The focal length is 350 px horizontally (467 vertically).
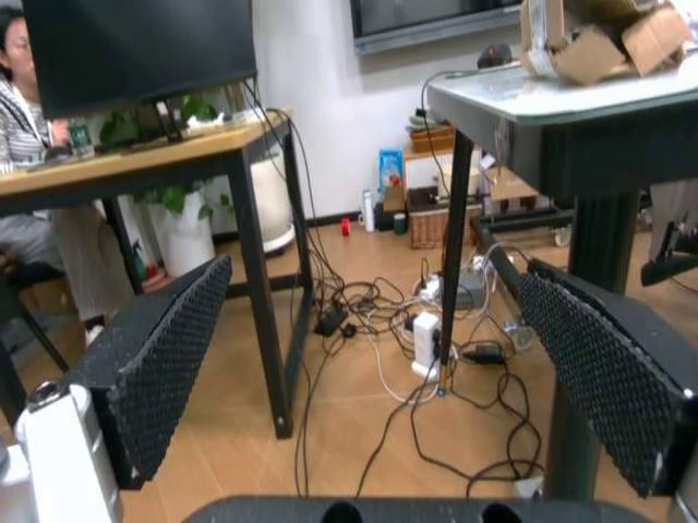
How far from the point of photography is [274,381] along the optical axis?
3.629 ft

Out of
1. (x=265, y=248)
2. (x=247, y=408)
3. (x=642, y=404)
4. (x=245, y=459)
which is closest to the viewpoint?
(x=642, y=404)

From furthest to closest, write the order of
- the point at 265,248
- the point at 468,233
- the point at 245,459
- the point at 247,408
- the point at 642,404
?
the point at 265,248
the point at 468,233
the point at 247,408
the point at 245,459
the point at 642,404

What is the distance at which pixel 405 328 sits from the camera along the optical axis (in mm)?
1553

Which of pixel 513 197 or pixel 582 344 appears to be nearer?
pixel 582 344

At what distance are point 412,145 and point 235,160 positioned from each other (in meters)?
1.74

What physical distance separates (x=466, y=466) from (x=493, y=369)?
37.5 centimetres

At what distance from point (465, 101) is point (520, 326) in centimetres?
106.4

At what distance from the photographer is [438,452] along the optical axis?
3.460 ft

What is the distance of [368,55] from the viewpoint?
2479 millimetres

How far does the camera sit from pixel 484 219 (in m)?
2.01

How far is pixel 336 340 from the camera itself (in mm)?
1573

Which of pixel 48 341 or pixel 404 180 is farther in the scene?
pixel 404 180

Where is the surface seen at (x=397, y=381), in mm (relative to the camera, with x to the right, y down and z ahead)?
(181, 328, 1316)

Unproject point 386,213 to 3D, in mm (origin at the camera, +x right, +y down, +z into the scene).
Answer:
(266, -270, 2486)

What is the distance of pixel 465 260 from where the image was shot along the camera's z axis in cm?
199.0

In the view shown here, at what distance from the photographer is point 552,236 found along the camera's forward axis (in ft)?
6.71

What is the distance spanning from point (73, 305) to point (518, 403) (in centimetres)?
251.9

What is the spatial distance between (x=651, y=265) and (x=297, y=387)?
1321 mm

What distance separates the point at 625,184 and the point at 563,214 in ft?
6.32

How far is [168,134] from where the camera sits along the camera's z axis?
1086 millimetres

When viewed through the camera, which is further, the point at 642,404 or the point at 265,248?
the point at 265,248

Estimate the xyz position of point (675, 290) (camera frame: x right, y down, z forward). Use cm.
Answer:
(138.4, 8.2, 150.1)
